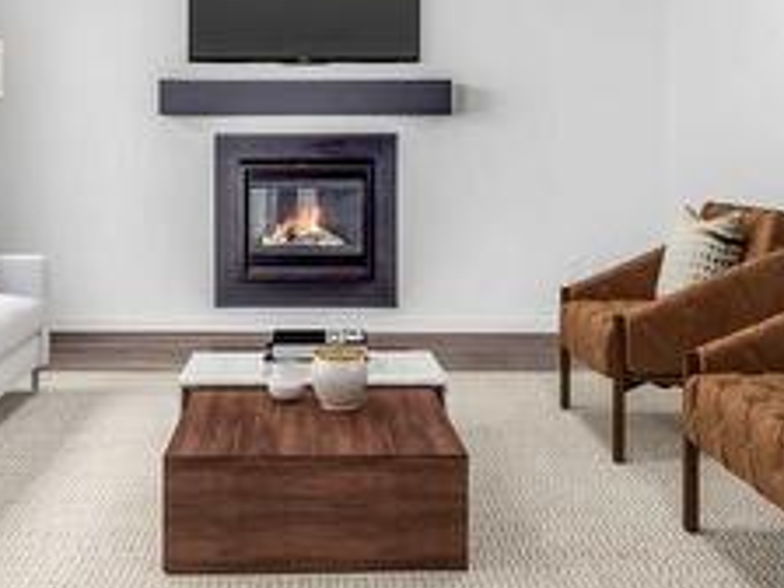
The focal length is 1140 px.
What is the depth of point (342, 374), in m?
3.287
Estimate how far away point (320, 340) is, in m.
3.805
